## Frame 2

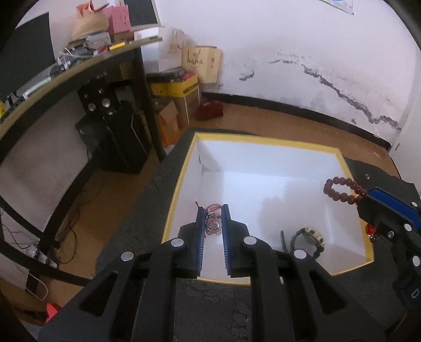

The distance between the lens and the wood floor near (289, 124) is 130.1 cm.
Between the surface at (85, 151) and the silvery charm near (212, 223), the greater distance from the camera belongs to the surface at (85, 151).
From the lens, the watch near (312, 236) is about 21.6 cm away.
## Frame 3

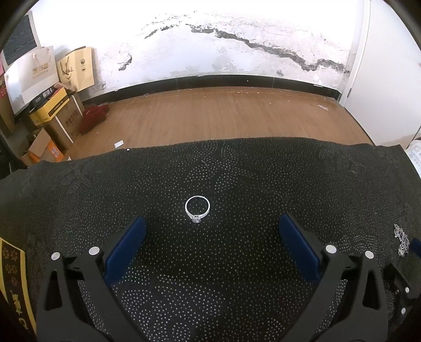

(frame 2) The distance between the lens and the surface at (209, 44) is 113.3 cm.
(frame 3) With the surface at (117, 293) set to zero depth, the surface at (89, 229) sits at 2.8 cm.
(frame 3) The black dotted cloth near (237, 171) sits 13.9 cm from the camera.
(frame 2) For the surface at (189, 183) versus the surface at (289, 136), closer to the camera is the surface at (189, 183).
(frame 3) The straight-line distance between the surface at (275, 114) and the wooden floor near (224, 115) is 34.6 cm.
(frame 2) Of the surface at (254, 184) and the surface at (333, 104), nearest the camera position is the surface at (254, 184).
